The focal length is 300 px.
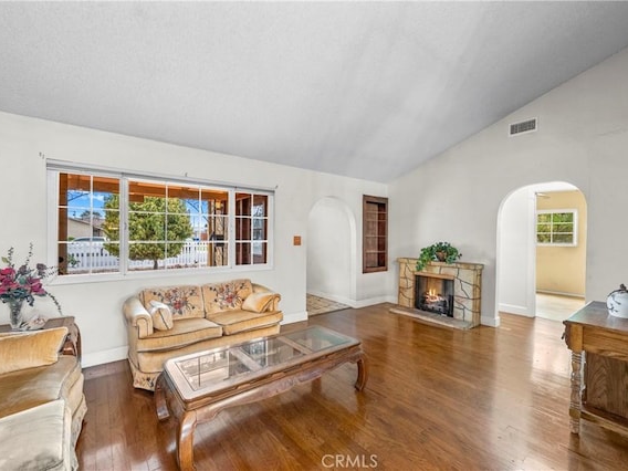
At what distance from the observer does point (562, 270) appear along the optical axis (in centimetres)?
658

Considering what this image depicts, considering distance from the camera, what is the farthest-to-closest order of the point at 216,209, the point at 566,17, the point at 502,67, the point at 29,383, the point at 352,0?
1. the point at 216,209
2. the point at 502,67
3. the point at 566,17
4. the point at 352,0
5. the point at 29,383

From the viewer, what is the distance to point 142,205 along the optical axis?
357 centimetres

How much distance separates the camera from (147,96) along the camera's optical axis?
9.42ft

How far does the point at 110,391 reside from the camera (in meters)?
2.67

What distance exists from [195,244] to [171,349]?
160cm

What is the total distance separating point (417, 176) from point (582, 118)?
7.88ft

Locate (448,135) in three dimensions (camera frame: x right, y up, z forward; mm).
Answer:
(2119, 1575, 4646)

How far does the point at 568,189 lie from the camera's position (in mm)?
6236

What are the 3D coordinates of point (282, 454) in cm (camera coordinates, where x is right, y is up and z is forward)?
(-20, -138, 189)

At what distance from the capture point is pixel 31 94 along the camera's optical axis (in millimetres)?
2648

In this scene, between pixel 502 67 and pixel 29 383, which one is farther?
pixel 502 67

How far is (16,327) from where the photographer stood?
8.00 ft

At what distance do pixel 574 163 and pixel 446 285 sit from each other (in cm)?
244

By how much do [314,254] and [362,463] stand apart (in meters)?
5.13

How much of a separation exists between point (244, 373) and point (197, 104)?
2.61m

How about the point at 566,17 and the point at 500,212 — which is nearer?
the point at 566,17

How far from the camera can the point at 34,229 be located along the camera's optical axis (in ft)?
9.62

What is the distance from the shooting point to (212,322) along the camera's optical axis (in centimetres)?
321

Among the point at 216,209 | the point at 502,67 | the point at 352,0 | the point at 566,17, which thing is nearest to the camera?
the point at 352,0

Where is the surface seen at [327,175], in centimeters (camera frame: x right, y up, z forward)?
(25, 104, 516)

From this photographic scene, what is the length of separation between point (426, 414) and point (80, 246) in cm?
369

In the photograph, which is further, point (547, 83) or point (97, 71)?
point (547, 83)
